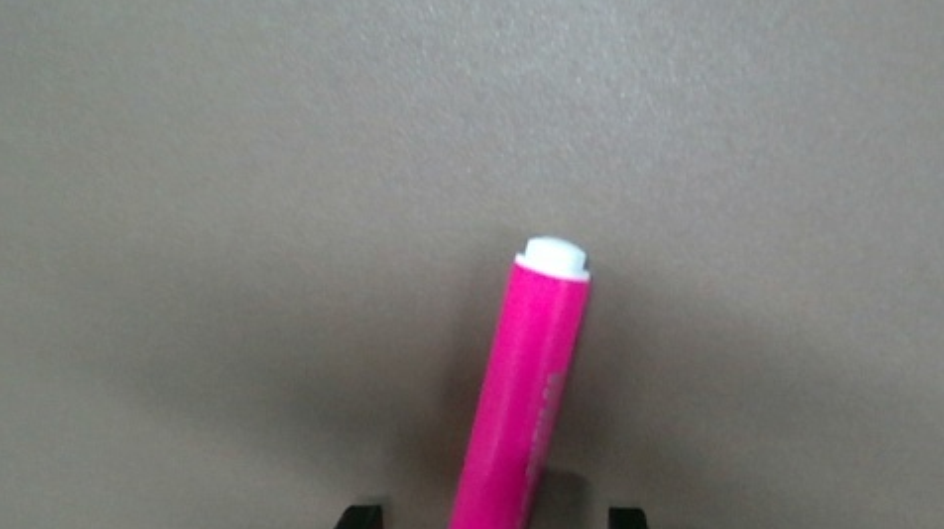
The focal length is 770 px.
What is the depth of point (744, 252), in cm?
15.1
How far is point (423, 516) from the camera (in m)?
0.16
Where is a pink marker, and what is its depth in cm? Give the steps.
Location: (546, 296)
Endpoints: (461, 477), (532, 496)
Span in pixels = √((532 - 461)² + (496 - 477)²) = 73 px
Actual span ≈ 1.4 cm
Depth = focal length · actual span / span in pixels = 770 · 1.4 / 73 = 14.8 cm
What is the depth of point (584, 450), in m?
0.15
